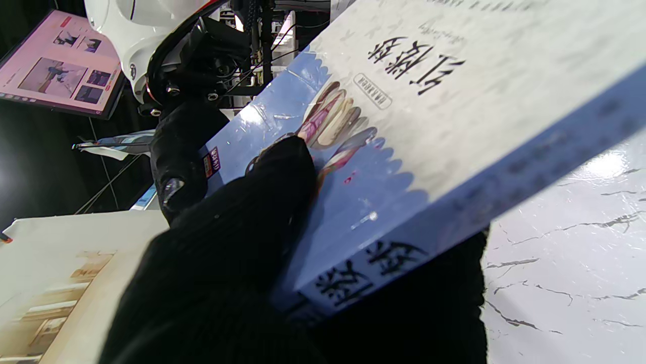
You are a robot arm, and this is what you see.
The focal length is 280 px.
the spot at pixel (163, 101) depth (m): 0.226
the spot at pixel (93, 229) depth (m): 1.019
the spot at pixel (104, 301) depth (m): 0.728
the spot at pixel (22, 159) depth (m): 3.055
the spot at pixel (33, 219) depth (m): 1.062
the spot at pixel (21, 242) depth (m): 0.940
